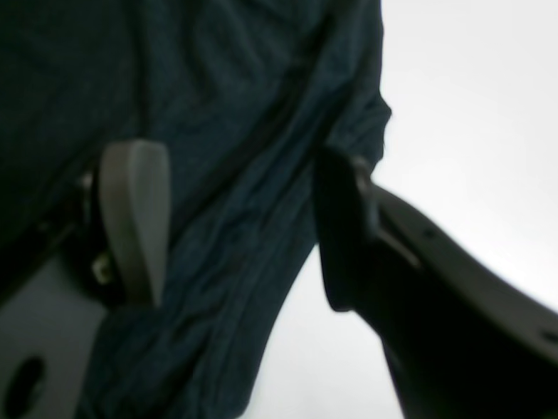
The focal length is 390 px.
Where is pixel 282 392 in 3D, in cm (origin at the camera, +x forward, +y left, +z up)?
(18.6, -0.1, -8.6)

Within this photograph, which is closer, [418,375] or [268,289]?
[418,375]

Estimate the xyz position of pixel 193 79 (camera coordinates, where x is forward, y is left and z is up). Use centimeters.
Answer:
(19.0, 4.3, 6.5)

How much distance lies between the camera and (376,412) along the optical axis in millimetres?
195

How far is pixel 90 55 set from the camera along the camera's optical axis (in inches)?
7.20

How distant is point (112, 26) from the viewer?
0.186m

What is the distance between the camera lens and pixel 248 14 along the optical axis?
198mm

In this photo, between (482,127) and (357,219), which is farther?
(482,127)

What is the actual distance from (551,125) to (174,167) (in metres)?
0.209

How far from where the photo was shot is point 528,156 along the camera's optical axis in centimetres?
22.7

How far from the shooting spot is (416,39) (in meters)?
0.220

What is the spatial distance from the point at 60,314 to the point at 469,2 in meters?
0.257

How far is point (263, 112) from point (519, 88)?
14.7 centimetres

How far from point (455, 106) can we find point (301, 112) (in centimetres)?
8.9

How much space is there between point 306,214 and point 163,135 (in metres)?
0.080

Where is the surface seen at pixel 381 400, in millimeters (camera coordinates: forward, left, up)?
(196, -49, -92)

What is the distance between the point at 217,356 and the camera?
178mm

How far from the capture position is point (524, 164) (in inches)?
8.91

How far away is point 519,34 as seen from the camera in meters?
0.234

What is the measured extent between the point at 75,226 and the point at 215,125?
0.123 m
